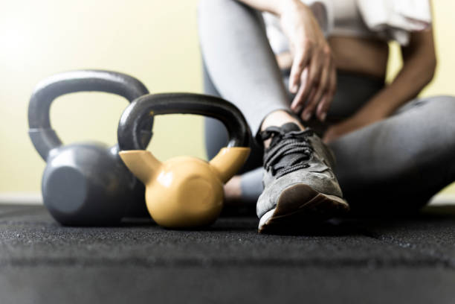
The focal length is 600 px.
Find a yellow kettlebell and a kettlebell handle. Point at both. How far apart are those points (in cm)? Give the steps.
Yellow kettlebell: at (183, 175), depth: about 88.8 cm
Kettlebell handle: at (180, 108), depth: about 92.7 cm
Gap across the image: about 10.1 cm
Depth gap = 92.7 - 88.8 = 3.9 cm
Total distance = sqrt(gap across the image^2 + depth gap^2) = sqrt(10.1^2 + 3.9^2) = 10.8 cm
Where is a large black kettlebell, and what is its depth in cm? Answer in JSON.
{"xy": [86, 164], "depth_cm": 95.8}
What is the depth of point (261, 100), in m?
0.998
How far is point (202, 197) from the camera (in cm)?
89.3
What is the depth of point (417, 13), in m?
1.247
